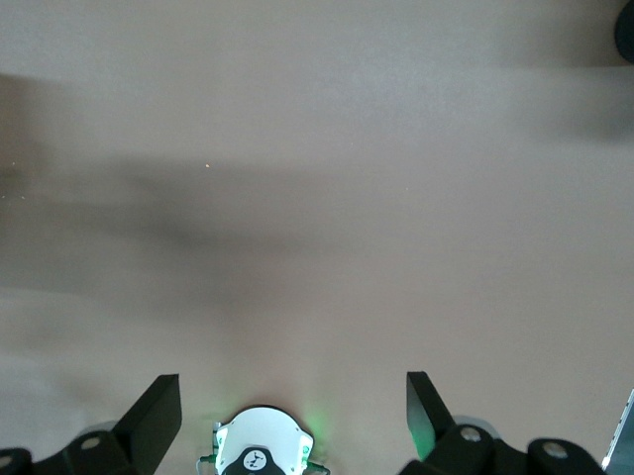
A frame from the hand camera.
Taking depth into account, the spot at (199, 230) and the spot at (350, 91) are 324 mm apart.
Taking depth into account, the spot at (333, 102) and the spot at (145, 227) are 367 mm apart.
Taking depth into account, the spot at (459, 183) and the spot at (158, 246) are 500 mm apart.
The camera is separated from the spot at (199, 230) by 633 mm.
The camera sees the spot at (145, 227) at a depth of 635 mm.
